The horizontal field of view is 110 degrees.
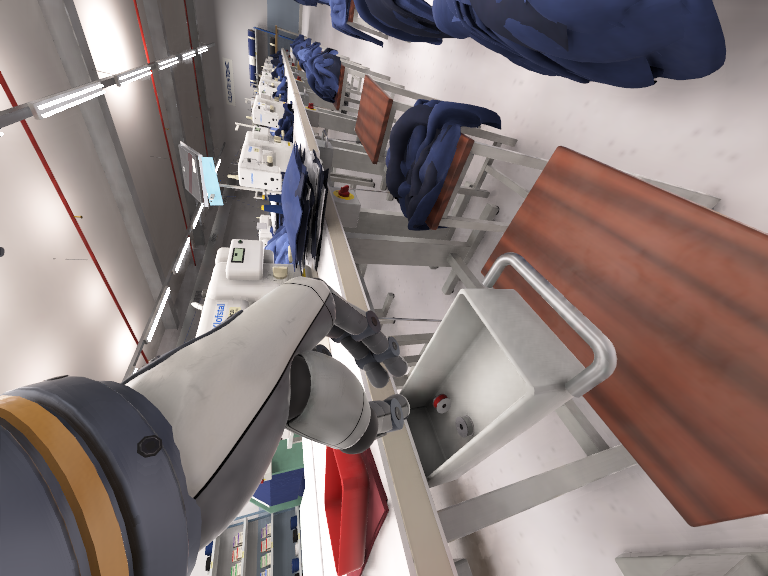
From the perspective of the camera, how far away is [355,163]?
6.035ft

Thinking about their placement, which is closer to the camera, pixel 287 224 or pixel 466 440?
pixel 466 440

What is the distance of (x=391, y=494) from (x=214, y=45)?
1324.5 centimetres

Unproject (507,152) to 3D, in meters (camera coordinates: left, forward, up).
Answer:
(-0.328, 0.716, 0.360)

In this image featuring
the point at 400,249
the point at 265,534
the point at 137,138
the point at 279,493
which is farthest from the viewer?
the point at 137,138

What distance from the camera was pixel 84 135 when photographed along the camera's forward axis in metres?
3.74

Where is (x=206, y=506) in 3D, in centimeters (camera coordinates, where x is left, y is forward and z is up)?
(3.8, 5.8, -4.7)

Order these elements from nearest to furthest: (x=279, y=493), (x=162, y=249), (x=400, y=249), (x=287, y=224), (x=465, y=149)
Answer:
(x=287, y=224)
(x=465, y=149)
(x=400, y=249)
(x=279, y=493)
(x=162, y=249)

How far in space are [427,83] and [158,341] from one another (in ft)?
24.40

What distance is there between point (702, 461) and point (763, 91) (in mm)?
719

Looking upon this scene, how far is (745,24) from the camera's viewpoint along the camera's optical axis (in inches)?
20.92

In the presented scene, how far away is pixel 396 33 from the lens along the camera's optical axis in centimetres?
111.6

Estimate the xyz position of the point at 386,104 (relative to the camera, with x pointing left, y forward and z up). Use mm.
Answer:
(-10, 1039, 707)

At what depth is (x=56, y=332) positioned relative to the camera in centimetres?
326.4

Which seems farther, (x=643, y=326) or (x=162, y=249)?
(x=162, y=249)

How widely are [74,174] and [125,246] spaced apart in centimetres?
151.9

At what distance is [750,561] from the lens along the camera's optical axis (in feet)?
1.60

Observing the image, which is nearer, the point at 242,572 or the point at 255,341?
the point at 255,341

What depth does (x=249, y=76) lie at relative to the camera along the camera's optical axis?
32.366 feet

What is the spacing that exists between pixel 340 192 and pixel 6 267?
13.337 feet

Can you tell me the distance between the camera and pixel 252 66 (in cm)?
913.3

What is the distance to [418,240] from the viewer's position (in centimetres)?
111.9

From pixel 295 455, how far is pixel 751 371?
10.669 feet
